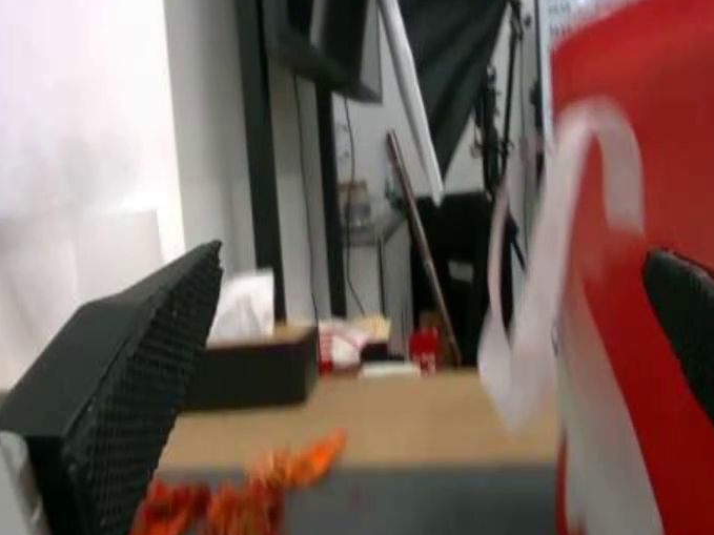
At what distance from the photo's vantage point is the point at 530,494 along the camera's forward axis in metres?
0.489

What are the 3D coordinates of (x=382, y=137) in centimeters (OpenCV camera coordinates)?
(14.1, -53.5, 280.7)

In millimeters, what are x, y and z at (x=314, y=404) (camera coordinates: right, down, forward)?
(-59, 148, 753)

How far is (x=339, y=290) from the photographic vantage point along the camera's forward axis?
151.2cm

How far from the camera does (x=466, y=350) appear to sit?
107.96 inches

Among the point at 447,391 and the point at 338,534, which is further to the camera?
the point at 447,391

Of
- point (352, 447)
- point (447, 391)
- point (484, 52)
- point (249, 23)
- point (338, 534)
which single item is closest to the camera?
point (338, 534)

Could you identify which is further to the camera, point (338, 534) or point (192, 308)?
point (338, 534)

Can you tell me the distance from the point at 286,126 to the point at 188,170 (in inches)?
12.83

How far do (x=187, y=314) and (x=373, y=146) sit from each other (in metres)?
2.769

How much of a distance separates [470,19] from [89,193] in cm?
95.4

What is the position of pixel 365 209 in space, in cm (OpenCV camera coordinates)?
(3.4, -16.4, 196.2)

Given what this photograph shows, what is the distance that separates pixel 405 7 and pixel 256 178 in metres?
0.552

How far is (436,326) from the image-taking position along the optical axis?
291.2cm

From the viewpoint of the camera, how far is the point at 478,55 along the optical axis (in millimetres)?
1337

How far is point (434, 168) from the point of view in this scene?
49.82 inches

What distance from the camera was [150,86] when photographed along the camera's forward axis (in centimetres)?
83.1

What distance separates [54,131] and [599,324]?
0.916 metres

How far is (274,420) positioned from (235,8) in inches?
25.37

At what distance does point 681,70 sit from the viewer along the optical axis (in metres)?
0.152

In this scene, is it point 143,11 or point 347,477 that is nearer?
point 347,477

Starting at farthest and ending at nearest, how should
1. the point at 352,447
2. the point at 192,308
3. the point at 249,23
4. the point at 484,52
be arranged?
1. the point at 484,52
2. the point at 249,23
3. the point at 352,447
4. the point at 192,308

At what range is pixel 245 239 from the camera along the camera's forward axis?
1064mm
